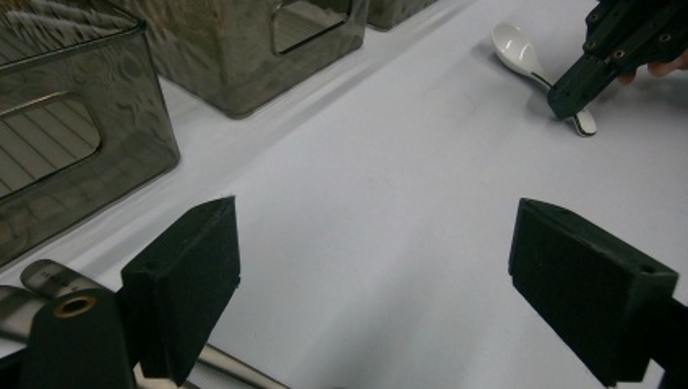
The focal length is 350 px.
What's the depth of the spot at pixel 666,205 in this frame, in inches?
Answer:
8.6
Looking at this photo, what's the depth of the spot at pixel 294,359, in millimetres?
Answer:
139
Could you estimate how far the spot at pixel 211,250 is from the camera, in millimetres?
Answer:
81
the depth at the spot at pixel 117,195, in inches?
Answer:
6.9
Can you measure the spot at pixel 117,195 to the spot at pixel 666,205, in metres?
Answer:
0.319
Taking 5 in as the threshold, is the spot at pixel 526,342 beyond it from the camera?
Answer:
yep
